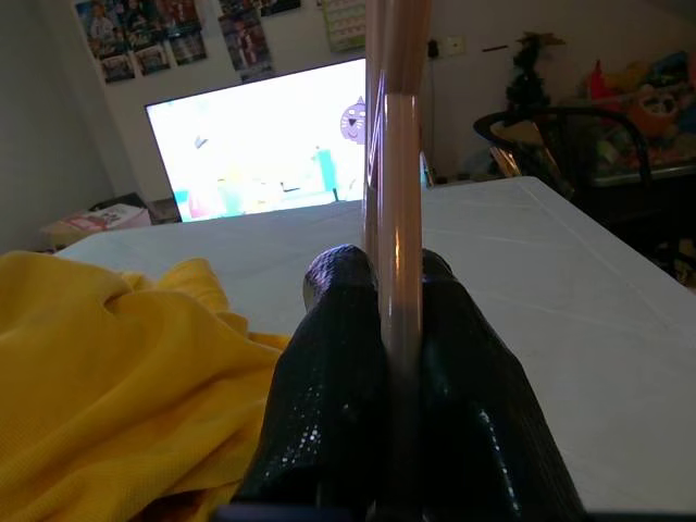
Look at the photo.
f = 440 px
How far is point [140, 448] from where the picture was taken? ~0.128m.
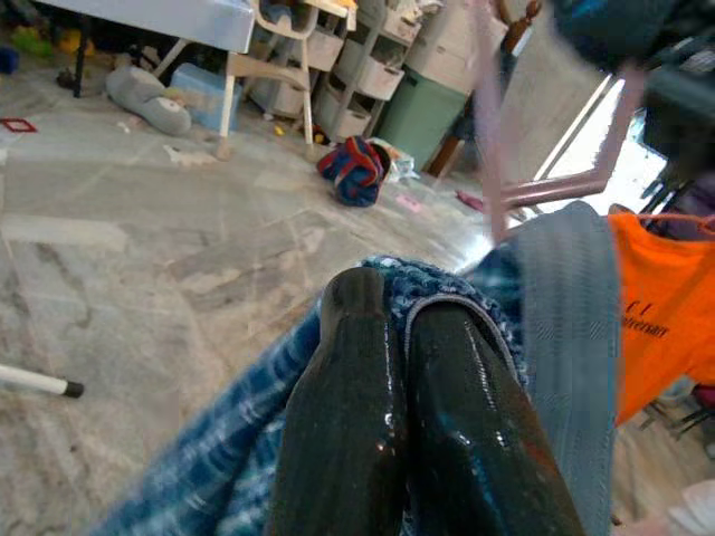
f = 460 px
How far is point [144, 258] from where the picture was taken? ~1.160m.
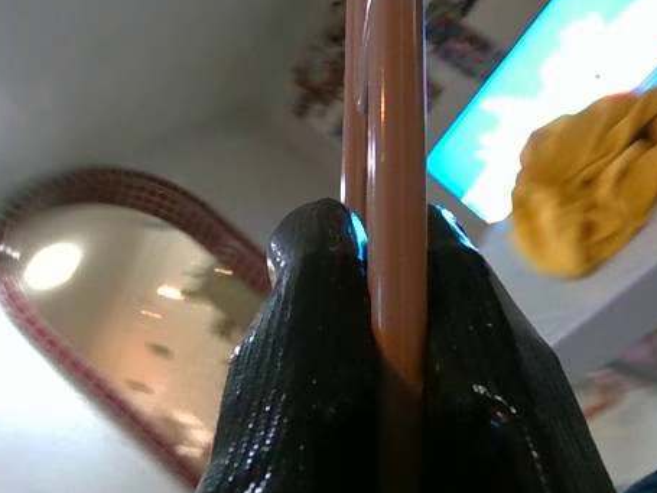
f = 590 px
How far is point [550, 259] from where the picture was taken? ~0.561m.
